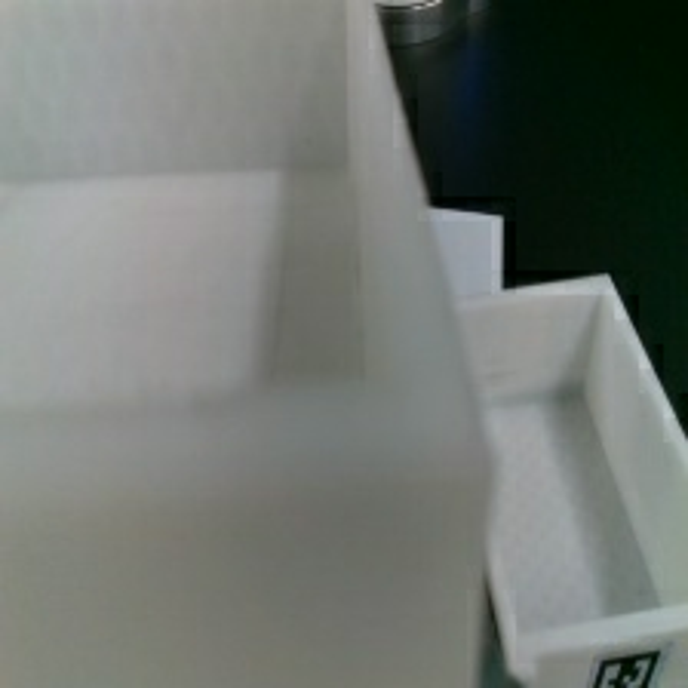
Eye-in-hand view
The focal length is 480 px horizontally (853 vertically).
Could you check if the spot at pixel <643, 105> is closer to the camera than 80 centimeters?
Yes
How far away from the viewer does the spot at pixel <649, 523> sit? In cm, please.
Roughly 20.8 centimeters from the viewpoint.
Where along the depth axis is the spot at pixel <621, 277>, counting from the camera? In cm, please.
Approximately 29.9 centimeters.
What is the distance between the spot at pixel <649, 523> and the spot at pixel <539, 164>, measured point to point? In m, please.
They're about 0.198 meters apart.
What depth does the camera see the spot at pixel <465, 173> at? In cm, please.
It's roughly 36.7 centimeters from the lens.
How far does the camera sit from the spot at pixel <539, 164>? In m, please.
Roughly 0.366 meters.
